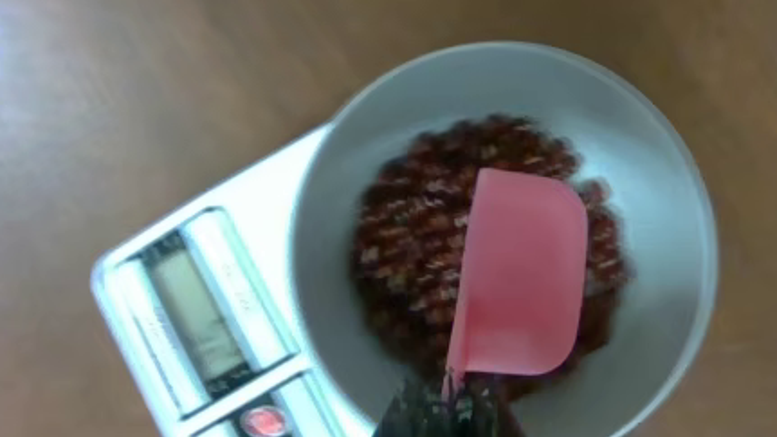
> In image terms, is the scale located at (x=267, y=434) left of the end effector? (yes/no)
yes
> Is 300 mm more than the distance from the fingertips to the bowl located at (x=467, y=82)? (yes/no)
yes
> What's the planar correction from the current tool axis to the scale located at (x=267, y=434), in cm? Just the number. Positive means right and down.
(-7.4, 10.3)
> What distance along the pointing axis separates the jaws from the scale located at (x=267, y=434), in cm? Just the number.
9.3
